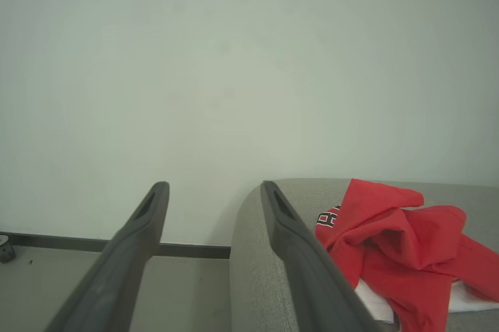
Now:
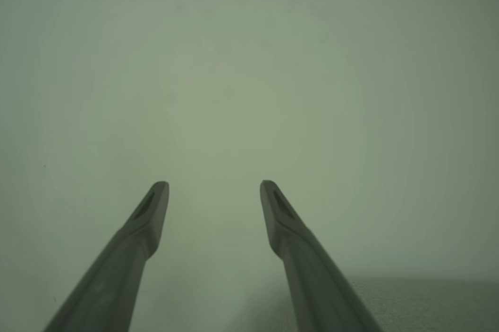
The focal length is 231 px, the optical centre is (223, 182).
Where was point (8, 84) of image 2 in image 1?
[62, 69]
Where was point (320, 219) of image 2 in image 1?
[275, 147]
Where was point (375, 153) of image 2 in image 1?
[306, 102]
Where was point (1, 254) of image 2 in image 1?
[68, 187]
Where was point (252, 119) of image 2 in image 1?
[227, 84]
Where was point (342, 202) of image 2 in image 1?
[287, 135]
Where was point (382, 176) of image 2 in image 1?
[311, 117]
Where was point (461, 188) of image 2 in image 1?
[363, 122]
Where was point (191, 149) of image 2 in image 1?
[190, 106]
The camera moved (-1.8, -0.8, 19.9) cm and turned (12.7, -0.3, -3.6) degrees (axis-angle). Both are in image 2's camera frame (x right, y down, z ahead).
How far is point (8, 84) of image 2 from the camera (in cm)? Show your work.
Match in image 1: (62, 69)
Lens distortion: too large to triangulate
Depth ≈ 31.1 cm
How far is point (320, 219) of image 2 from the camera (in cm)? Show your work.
Match in image 1: (275, 147)
Lens distortion: small
With the camera's turn undone = (275, 147) rotated by (-12.7, 0.3, 3.6) degrees = (276, 202)
Disparity in x = 276 - 320 = -44 px
Pixels from centre = 276 - 223 = 53 px
Depth = (focal length · move right - pixels from centre · move ahead) / disparity = (231 · (-1.8) - 53 · 19.9) / (-44) = (-415.8 - 1054.7) / (-44) = -1470.5 / (-44) = 33.4 cm
